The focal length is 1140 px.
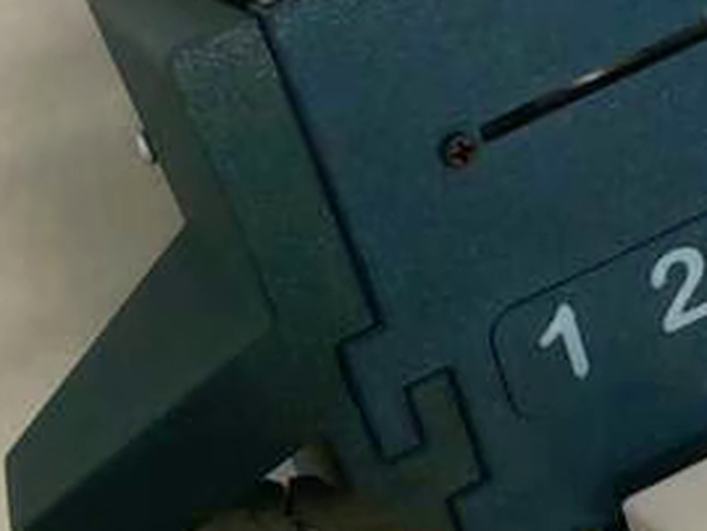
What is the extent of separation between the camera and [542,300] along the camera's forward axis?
13.7 centimetres

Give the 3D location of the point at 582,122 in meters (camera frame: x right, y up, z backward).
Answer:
(0.025, 0.016, -0.132)

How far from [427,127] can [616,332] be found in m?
0.04

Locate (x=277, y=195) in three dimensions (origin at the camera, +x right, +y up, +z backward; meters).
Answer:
(-0.008, 0.007, -0.123)

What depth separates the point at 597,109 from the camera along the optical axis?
133 millimetres

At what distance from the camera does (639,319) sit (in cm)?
14.2

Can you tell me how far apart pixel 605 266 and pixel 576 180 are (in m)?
0.01

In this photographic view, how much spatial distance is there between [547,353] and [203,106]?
51 mm

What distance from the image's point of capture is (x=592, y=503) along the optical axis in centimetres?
14.7

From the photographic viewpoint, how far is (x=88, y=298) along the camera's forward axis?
19.6 cm

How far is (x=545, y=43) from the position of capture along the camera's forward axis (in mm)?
129

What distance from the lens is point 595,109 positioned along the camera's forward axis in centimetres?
13.2

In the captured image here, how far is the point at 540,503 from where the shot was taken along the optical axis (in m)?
0.14

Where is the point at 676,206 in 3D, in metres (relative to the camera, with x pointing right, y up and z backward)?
(0.037, 0.007, -0.139)

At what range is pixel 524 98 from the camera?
0.13 metres

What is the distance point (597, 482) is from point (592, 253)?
3.0 cm
